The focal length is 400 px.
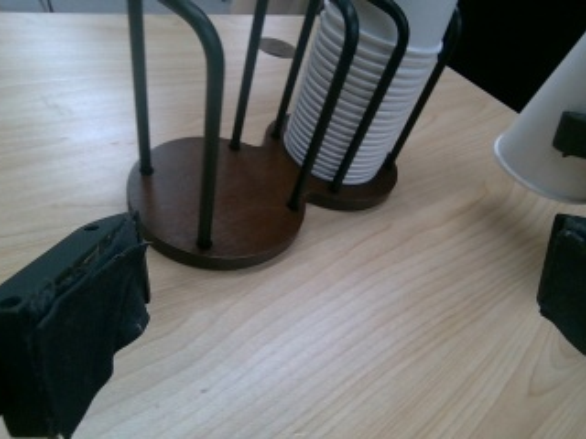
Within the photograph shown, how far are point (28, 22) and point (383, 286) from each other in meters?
0.370

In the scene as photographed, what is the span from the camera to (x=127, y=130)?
28.2 cm

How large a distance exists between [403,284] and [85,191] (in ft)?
0.654

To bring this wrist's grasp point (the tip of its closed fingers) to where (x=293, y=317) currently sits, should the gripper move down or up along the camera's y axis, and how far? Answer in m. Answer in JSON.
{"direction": "down", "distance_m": 0.044}

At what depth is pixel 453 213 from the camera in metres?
0.312

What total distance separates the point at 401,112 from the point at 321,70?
0.192 feet

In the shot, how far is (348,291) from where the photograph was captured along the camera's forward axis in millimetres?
231

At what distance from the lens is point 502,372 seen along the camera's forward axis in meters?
0.218

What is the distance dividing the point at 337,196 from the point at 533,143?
132mm

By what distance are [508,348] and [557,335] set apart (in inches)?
1.78

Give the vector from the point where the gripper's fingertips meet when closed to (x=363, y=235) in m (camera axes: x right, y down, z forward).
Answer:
(0.036, 0.003, 0.155)

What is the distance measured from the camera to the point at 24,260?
195mm

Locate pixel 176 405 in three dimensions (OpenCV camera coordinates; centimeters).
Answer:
(-4.9, 7.8, 16.7)

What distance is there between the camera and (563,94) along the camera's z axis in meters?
0.234

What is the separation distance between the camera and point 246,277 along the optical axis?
22.0cm

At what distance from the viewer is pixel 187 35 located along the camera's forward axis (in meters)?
0.412

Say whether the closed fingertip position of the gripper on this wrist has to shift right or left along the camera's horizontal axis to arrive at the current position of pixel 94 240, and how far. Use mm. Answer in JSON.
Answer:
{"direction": "left", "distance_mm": 49}

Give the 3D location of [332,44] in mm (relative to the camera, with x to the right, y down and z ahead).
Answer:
(23, -100, 227)

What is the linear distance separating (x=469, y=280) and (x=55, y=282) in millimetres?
257

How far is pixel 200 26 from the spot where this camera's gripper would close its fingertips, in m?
0.086

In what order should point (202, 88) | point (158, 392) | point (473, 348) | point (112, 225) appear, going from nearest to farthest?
1. point (112, 225)
2. point (158, 392)
3. point (473, 348)
4. point (202, 88)

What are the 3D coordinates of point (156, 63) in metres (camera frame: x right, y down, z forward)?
(-0.122, -0.140, 0.357)

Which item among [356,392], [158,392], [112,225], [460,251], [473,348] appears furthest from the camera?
[460,251]

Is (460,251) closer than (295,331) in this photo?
No

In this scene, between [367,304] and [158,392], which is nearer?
[158,392]

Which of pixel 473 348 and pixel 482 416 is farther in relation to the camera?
pixel 473 348

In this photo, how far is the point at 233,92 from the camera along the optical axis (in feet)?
1.163
